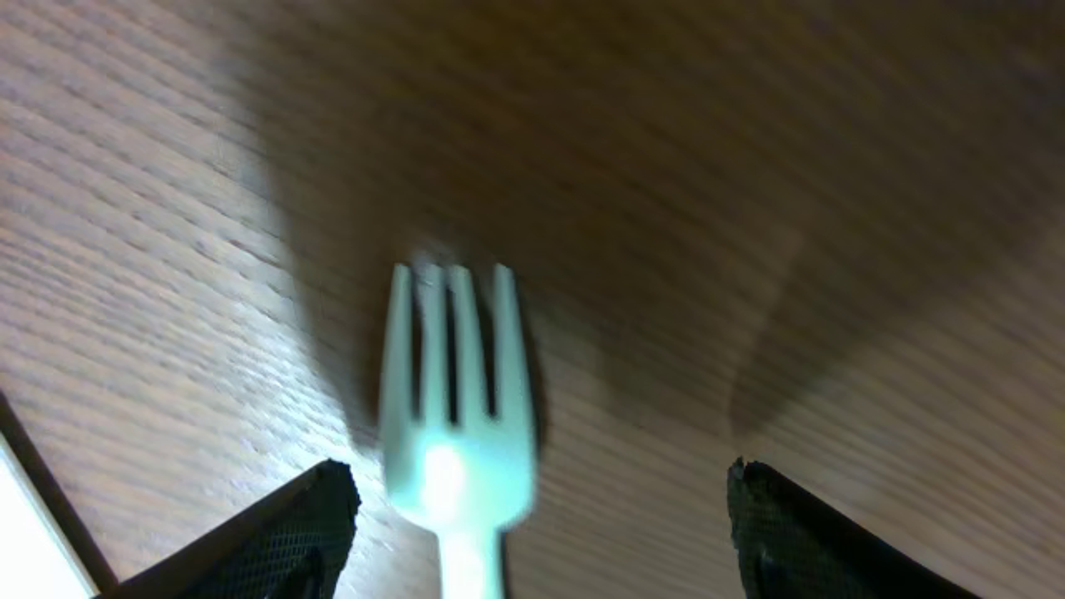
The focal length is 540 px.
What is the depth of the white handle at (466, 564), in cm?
11.7
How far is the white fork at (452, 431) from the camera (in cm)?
8.9
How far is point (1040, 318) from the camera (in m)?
0.091
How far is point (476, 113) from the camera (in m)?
0.072
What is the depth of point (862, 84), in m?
0.071
